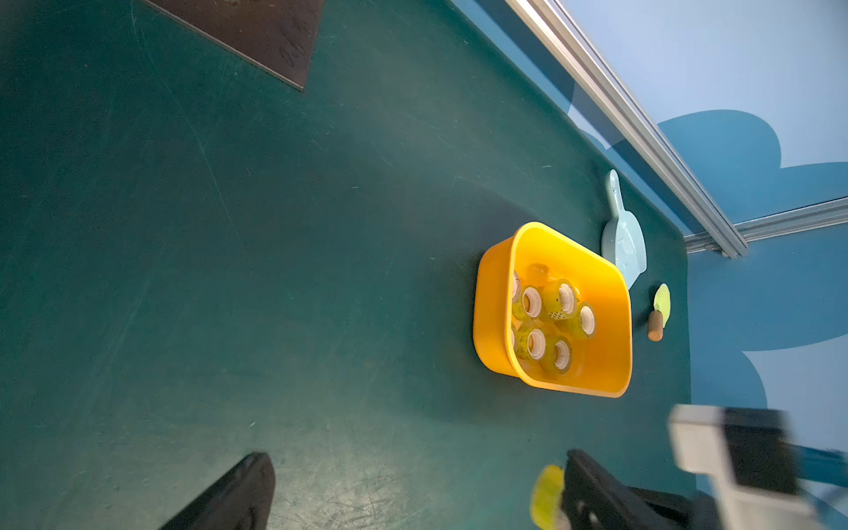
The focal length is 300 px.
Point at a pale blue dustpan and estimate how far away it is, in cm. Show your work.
Pixel: (622, 240)
Edges: (610, 170), (629, 287)
Size in pixels = √((629 − 610)² + (287 − 170)²) = 119 px
True size ≈ 19.5 cm
Distance from the camera = focal length × true size ÷ size in pixels = 300 × 19.5 ÷ 119 = 49.2 cm
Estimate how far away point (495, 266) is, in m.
0.31
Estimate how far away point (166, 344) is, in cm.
19.7
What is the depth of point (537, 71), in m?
0.45
